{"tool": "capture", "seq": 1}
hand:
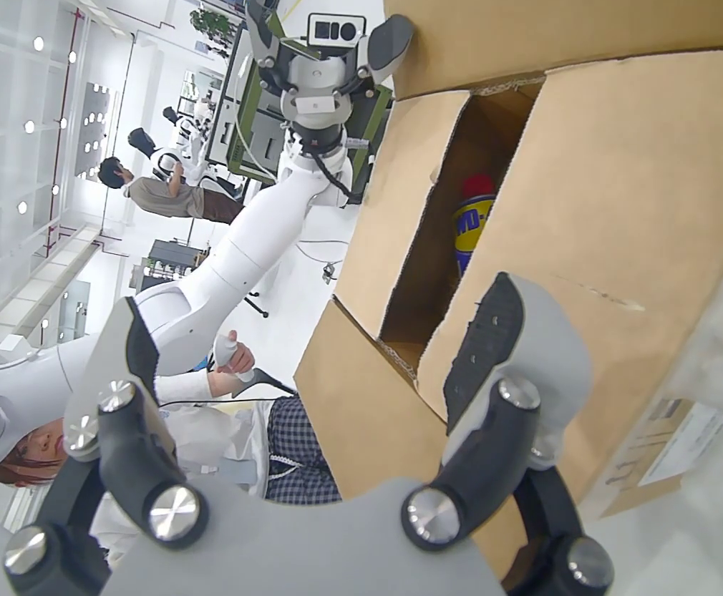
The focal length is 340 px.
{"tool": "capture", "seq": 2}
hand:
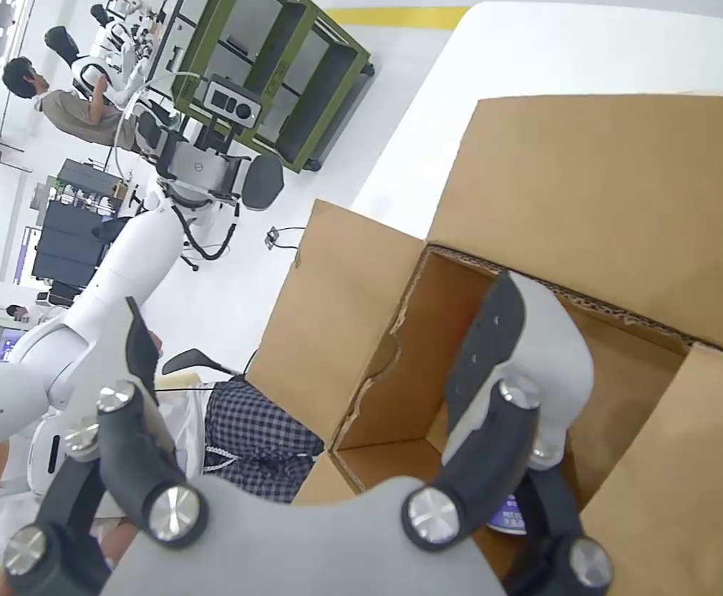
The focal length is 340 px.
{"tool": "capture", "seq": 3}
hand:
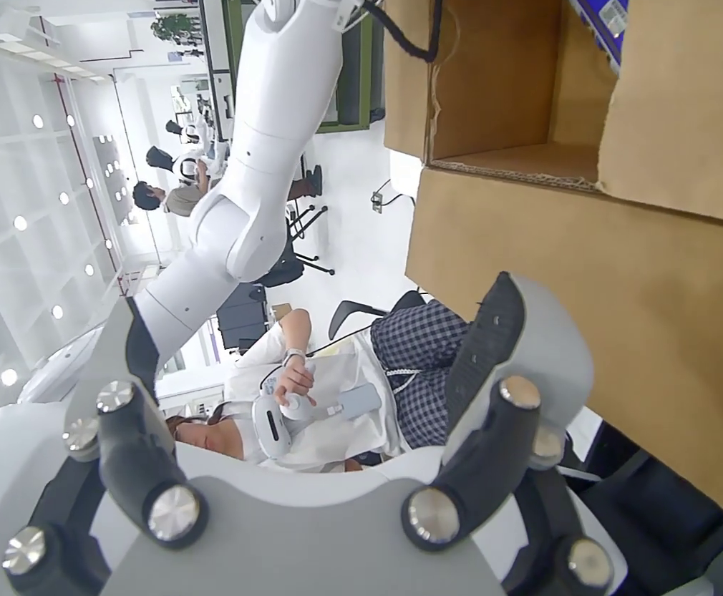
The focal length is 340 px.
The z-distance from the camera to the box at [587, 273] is 20.6 cm.
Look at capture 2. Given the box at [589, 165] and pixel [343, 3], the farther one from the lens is pixel [343, 3].
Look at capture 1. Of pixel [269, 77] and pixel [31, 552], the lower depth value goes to pixel [31, 552].
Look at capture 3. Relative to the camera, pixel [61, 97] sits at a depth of 513.8 cm.
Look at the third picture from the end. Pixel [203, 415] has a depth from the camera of 98.0 cm.
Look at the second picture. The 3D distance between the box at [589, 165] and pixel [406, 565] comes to 24.7 cm.
